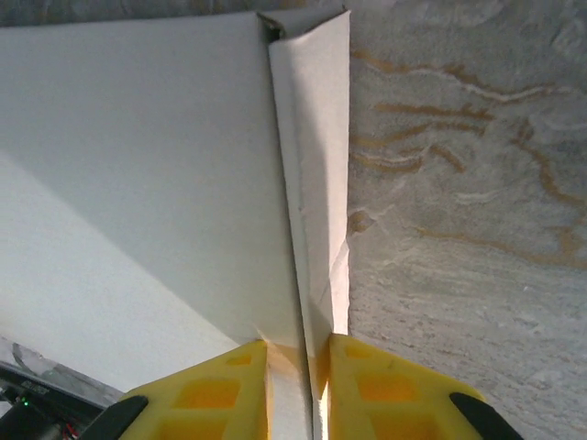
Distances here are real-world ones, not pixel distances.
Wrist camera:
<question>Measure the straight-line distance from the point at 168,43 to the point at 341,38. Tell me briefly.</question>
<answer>That's roughly 3.1 centimeters.</answer>
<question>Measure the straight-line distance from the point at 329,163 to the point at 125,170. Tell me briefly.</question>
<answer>That's roughly 4.5 centimeters.</answer>
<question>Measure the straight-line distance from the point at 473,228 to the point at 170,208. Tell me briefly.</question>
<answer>That's roughly 6.9 centimeters.</answer>
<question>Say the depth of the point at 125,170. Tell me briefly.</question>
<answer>Estimated at 7.8 centimeters.</answer>
